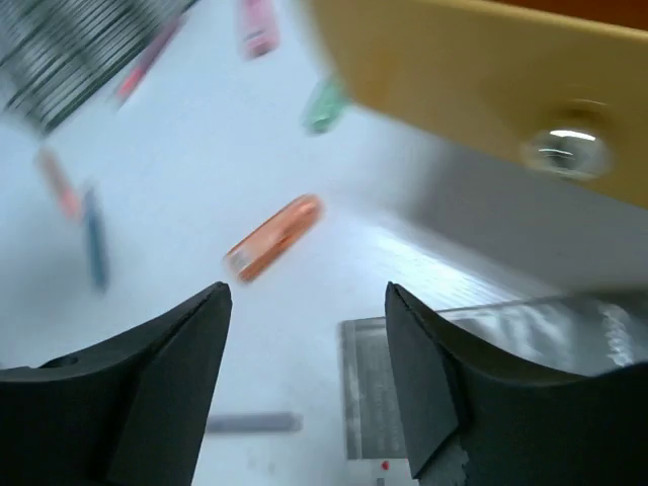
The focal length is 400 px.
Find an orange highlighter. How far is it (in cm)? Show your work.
Location: (273, 238)
Edge pixels: (233, 272), (320, 201)
Apparent span = sqrt((320 - 233)**2 + (272 - 201)**2) = 112 px
True span ~ 8.6 cm
Depth = focal length * true span / apparent span = 400 * 8.6 / 112 = 30.7 cm
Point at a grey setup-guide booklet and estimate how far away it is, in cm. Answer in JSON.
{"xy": [375, 395], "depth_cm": 24.7}
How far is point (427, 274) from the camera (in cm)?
26.6
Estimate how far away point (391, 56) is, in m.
0.149
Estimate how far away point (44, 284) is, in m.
0.387
